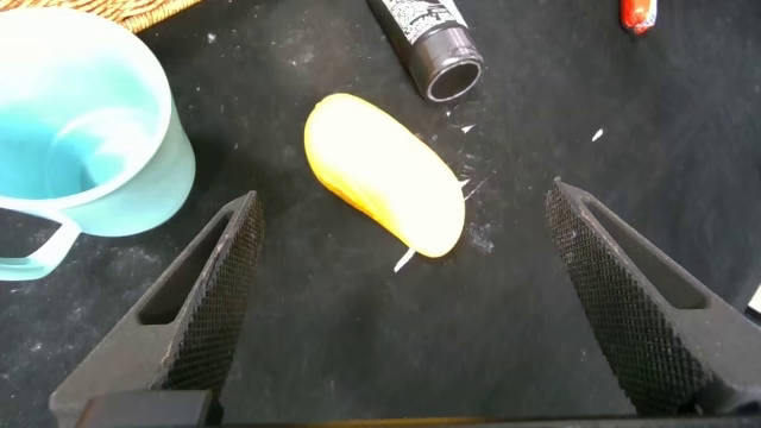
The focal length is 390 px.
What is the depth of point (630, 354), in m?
0.082
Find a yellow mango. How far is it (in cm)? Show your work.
Location: (373, 164)
Endpoints: (309, 117), (463, 226)
Span in pixels = sqrt((463 - 309)**2 + (226 - 117)**2) = 189 px
True span ~ 11.5 cm
Depth = focal length * true span / span in pixels = 390 * 11.5 / 189 = 23.7 cm
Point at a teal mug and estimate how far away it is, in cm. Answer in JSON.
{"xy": [99, 161], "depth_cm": 22.3}
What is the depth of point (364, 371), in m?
0.235
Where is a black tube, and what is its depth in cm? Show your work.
Location: (423, 25)
Endpoints: (399, 56), (463, 21)
Span in pixels = sqrt((463 - 399)**2 + (56 - 21)**2) = 73 px
True span ~ 4.9 cm
Depth = focal length * true span / span in pixels = 390 * 4.9 / 73 = 26.2 cm
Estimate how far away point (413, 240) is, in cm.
23.5
